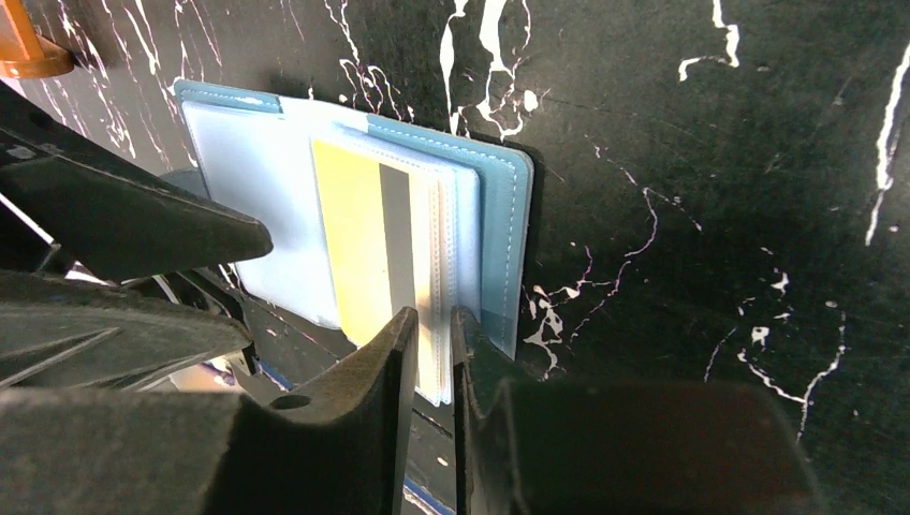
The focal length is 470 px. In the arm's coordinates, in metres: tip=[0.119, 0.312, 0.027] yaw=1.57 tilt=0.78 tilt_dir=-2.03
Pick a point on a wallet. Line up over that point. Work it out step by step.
Wallet: pixel (390, 201)
Where the gripper would land: (437, 313)
Error right in the picture: about -0.018 m
Error up in the picture: about 0.034 m
Picture right, in the arm's axes = (cos(yaw), sin(yaw)) = (cos(1.57), sin(1.57)) = (0.001, 1.000)
Picture up, in the arm's axes = (-sin(yaw), cos(yaw)) = (-1.000, 0.001)
Move = error right * picture right + error up * picture up = -0.018 * (0.001, 1.000) + 0.034 * (-1.000, 0.001) = (-0.034, -0.018) m
Target = tip + move = (0.119, 0.312) + (-0.034, -0.018) = (0.085, 0.294) m
Length of the move = sqrt((-0.034)^2 + (-0.018)^2) = 0.038 m
Lined up before moving (within 0.02 m)? 0.038 >= 0.02, so no
